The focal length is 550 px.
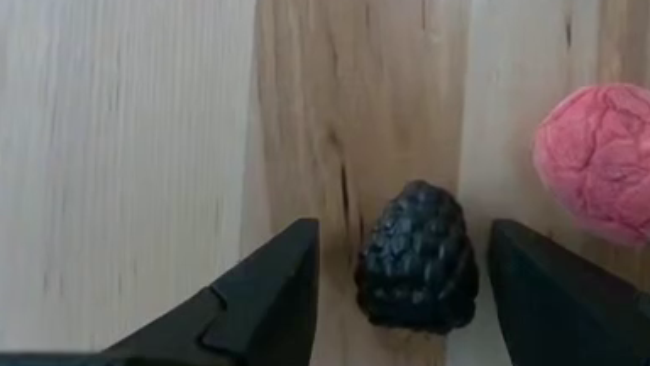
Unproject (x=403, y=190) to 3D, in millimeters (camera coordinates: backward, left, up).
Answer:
(-105, -15, -1)

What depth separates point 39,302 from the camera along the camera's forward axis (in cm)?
12.3

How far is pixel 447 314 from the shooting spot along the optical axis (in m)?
0.097

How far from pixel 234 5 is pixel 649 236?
0.293 feet

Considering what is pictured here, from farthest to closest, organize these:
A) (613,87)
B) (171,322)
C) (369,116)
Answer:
(369,116) > (613,87) > (171,322)

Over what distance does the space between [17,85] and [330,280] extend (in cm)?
7.8

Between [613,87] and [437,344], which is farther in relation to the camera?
[437,344]

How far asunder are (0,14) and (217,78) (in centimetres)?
4.9

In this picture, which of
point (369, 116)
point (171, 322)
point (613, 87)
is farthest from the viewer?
point (369, 116)

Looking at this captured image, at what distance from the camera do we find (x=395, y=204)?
10.2 cm

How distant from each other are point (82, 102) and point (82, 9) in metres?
0.020

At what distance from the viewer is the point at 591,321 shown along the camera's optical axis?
0.224 ft

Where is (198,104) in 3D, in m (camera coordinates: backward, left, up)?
(-0.115, 0.026, 0.016)

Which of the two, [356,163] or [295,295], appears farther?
[356,163]

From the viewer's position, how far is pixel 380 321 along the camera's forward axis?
10.4 centimetres

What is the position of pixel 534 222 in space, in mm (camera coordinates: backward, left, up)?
(-108, -42, -8)

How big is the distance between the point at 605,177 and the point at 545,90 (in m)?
0.025

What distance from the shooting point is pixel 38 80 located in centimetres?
11.9

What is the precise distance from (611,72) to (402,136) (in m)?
0.044

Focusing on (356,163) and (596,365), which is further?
(356,163)

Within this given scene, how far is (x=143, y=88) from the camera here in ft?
0.382

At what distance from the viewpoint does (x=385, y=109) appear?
110mm

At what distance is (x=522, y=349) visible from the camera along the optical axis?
9.0 cm
